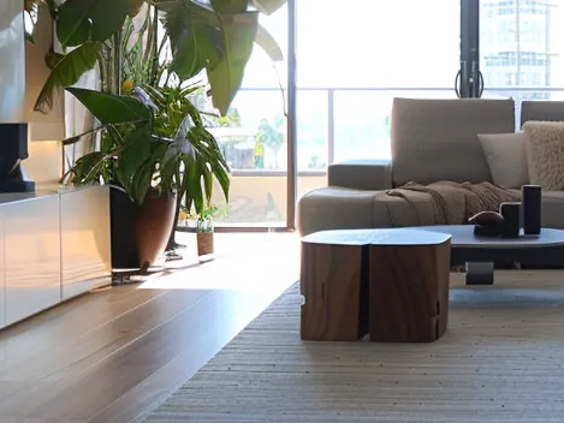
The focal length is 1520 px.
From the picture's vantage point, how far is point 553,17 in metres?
8.68

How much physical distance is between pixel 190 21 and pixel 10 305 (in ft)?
6.20

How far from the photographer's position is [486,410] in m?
3.30

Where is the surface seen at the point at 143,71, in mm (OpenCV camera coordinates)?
(-589, -606, 6760)

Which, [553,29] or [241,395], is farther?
[553,29]

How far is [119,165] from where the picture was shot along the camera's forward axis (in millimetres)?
6240

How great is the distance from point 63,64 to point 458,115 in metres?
1.94

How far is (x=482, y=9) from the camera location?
8.65m

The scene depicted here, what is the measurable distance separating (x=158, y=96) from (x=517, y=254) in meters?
2.07

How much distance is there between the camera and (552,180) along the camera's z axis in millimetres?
6644

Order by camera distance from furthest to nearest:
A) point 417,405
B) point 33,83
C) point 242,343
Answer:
point 33,83, point 242,343, point 417,405

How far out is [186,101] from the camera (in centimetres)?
660

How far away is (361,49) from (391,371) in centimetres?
535

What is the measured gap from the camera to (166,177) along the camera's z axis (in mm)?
6377

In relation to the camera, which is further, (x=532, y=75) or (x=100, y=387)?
(x=532, y=75)

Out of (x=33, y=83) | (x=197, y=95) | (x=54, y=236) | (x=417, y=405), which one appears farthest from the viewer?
(x=197, y=95)

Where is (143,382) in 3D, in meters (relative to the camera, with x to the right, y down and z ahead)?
(-0.33, 0.42, 3.79)

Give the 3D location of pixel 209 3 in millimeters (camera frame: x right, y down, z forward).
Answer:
(-287, -856, 6374)

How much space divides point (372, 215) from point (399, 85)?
2.93 meters

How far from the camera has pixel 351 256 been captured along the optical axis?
441cm

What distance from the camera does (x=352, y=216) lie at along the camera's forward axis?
246 inches

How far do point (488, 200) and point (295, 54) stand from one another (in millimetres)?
2646

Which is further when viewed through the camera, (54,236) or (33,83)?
(33,83)
